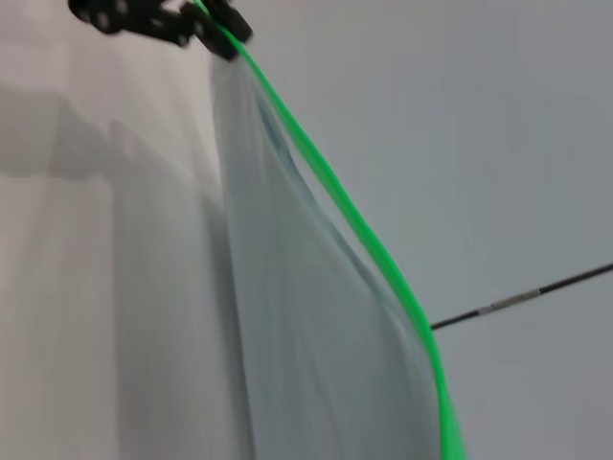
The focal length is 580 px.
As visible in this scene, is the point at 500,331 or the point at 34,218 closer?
the point at 34,218

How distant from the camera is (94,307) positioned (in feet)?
1.019

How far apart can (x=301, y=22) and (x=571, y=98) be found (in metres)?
0.269

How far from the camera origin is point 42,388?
0.274 meters

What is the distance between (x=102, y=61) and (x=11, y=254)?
0.157 metres

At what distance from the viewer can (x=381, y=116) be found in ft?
1.575

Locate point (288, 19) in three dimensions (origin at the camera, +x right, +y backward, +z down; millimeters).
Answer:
(-23, -565, -205)

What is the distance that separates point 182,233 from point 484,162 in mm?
219

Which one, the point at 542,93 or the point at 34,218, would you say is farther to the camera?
the point at 542,93

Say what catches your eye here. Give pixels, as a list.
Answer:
- zipper [354, 216]
- bag [306, 317]

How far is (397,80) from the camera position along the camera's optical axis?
477mm

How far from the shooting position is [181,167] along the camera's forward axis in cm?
40.5

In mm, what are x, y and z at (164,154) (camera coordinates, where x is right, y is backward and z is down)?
(-101, -397, -52)

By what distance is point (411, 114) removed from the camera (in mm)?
464

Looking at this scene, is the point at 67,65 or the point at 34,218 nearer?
the point at 34,218

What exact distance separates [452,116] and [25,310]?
318 mm

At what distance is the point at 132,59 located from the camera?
1.343 feet

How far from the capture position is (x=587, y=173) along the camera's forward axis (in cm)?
37.6
